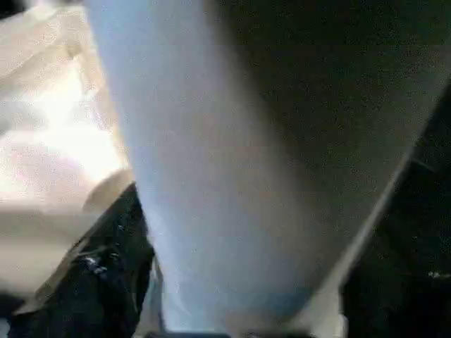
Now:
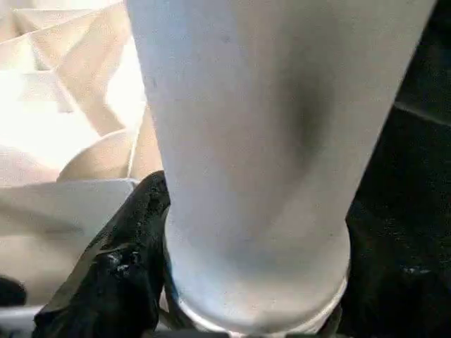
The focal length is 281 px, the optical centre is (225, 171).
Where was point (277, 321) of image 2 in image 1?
out of view
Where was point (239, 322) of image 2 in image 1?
out of view
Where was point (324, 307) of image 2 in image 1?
out of view
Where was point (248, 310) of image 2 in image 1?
out of view
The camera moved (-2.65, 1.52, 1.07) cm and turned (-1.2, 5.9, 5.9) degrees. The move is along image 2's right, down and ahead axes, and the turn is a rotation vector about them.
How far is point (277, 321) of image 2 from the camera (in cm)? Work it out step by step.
Match in image 1: out of view, so can't triangulate
Estimated depth: about 7.1 cm
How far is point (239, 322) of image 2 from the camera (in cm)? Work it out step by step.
Match in image 1: out of view, so can't triangulate
Estimated depth: about 7.2 cm
